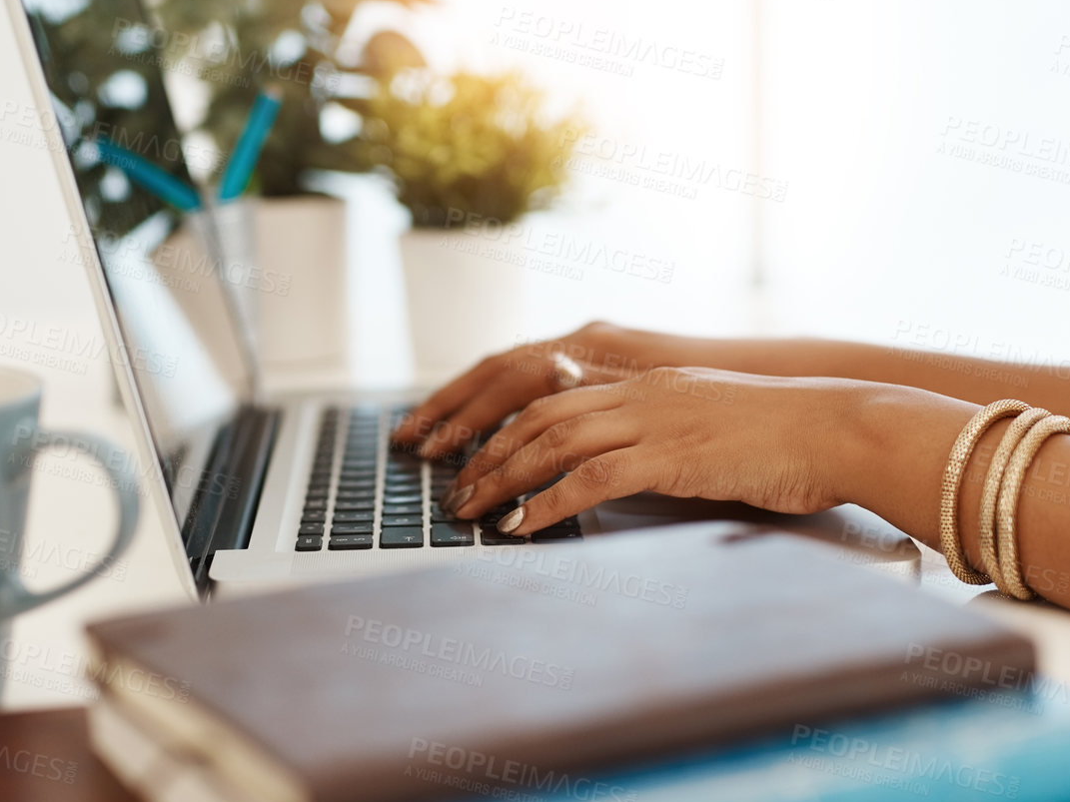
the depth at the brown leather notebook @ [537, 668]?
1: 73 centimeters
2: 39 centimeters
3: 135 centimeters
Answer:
2: 39 centimeters
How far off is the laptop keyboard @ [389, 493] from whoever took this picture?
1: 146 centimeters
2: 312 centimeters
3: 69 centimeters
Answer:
3: 69 centimeters
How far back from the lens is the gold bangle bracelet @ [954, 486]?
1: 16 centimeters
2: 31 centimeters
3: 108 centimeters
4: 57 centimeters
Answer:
4: 57 centimeters
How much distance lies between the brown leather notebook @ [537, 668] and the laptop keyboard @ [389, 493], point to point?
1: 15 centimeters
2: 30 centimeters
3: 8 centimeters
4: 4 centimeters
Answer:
2: 30 centimeters
